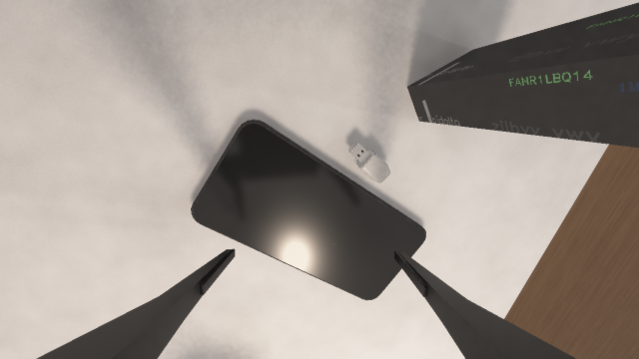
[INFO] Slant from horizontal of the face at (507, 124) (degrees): 90
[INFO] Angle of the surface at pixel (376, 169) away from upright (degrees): 90
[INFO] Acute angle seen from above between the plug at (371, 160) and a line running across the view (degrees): 43
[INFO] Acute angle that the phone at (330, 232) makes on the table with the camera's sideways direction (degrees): 35
